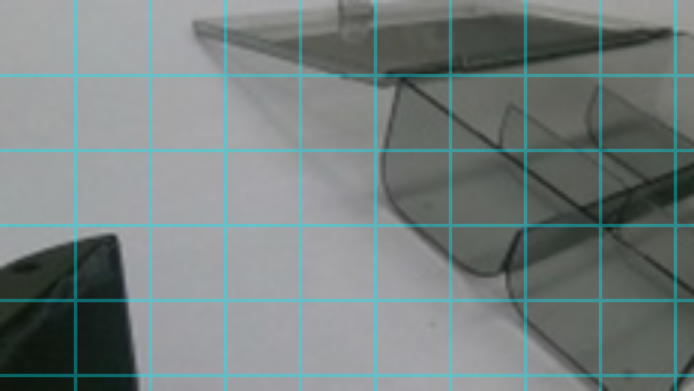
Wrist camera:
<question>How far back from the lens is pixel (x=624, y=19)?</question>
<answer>0.495 metres.</answer>
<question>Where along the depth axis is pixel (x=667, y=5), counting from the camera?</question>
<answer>0.541 metres.</answer>
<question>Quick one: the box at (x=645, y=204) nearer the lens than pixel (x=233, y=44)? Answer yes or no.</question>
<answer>Yes.</answer>
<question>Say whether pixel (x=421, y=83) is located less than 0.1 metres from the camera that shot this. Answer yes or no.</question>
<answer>No.</answer>
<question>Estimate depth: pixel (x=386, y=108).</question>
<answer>0.327 metres.</answer>
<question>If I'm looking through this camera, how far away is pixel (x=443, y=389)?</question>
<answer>0.202 metres.</answer>
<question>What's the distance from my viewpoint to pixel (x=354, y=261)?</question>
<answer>0.239 metres.</answer>
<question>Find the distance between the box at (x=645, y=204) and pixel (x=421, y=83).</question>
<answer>0.095 metres.</answer>
